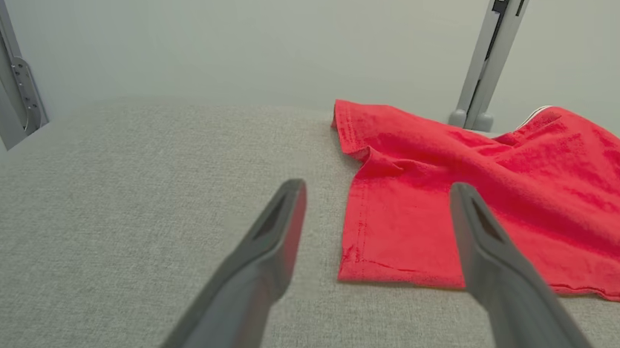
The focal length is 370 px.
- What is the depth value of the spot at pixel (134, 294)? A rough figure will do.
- approximately 245 mm
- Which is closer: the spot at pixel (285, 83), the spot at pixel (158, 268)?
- the spot at pixel (158, 268)
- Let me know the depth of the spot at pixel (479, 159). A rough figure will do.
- approximately 314 mm
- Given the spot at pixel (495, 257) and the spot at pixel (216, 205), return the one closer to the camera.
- the spot at pixel (495, 257)
